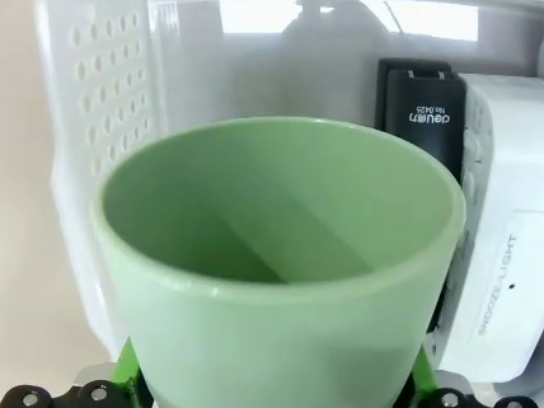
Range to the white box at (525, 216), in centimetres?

14.4 centimetres.

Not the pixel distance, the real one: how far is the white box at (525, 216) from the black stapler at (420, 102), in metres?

0.056 metres.

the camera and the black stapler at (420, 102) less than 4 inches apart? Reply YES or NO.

NO.

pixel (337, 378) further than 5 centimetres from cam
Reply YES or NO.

YES.

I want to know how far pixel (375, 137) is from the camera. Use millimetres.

107 millimetres.

